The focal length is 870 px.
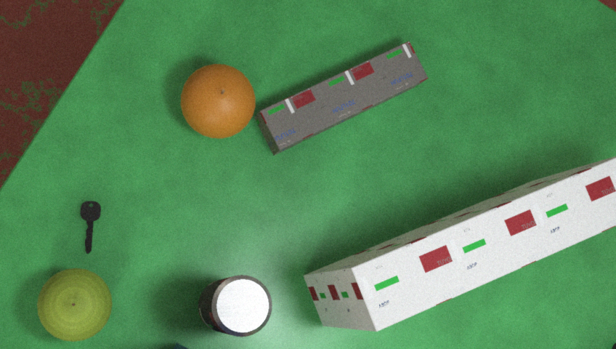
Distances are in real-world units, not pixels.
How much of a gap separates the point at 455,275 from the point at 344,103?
246mm

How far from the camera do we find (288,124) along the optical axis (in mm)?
887

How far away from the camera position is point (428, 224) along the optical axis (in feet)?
3.039

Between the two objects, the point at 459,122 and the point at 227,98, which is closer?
the point at 227,98

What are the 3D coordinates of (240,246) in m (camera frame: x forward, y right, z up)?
(0.896, -0.069, -0.074)

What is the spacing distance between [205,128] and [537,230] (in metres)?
0.329

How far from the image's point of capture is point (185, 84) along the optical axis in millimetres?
863

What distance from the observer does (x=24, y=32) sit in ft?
4.872

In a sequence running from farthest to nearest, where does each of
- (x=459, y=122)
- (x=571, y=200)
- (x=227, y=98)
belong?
(x=459, y=122) → (x=227, y=98) → (x=571, y=200)

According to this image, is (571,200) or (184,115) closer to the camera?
(571,200)

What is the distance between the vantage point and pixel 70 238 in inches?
33.88

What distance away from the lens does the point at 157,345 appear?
864 millimetres

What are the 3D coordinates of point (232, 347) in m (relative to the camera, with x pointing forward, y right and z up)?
(0.879, -0.076, -0.174)

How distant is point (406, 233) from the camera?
36.68 inches

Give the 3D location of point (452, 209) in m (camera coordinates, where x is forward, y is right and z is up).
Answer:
(0.951, 0.157, -0.038)

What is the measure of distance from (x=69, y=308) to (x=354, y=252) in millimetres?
297

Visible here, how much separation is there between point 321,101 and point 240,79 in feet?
0.303

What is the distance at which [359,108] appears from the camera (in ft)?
2.974

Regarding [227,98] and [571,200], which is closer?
[571,200]

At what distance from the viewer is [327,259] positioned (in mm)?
913

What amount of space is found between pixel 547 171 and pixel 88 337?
1.724 feet

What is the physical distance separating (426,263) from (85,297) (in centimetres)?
31.2

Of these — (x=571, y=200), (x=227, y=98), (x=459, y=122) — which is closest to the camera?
(x=571, y=200)
